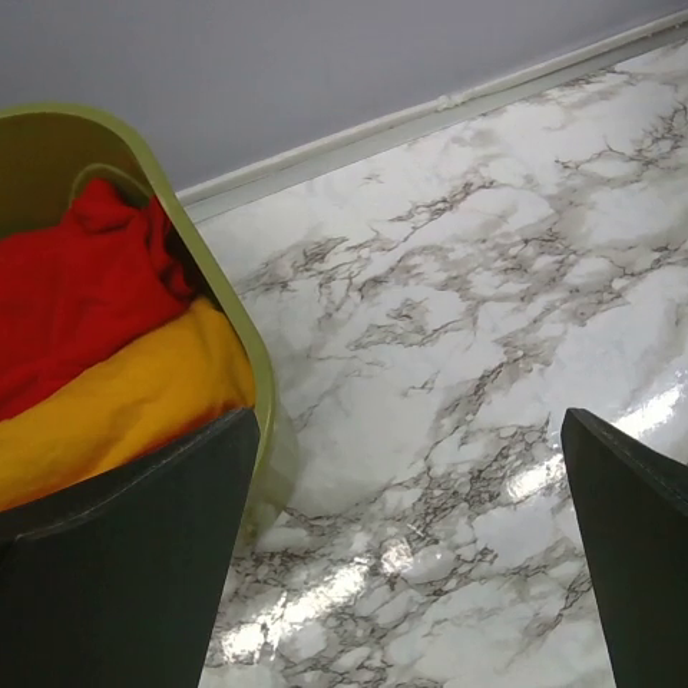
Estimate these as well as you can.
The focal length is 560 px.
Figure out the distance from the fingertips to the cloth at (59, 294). 31.0 cm
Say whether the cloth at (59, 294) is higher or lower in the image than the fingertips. higher
